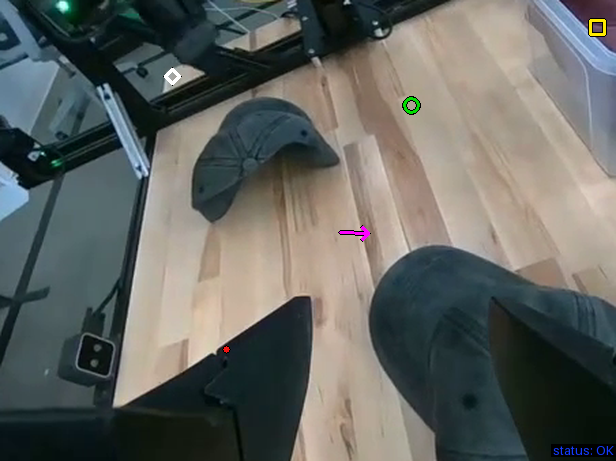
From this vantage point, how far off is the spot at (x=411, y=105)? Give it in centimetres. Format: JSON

{"value_cm": 56.6}

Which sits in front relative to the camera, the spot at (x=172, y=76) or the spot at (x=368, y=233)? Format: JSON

{"value": "spot at (x=368, y=233)"}

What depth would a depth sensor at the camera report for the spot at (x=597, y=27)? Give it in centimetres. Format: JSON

{"value_cm": 35.5}

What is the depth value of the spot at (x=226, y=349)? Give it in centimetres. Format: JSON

{"value_cm": 7.7}

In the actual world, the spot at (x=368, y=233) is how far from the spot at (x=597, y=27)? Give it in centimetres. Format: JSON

{"value_cm": 28.9}

